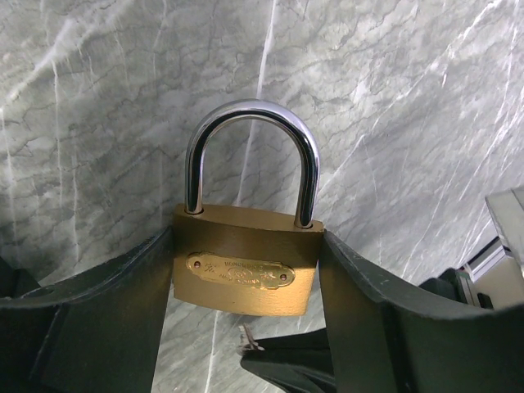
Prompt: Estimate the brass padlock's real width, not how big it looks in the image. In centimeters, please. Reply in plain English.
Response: That'd be about 5 centimeters.

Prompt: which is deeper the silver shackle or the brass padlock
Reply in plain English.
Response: The brass padlock is farther.

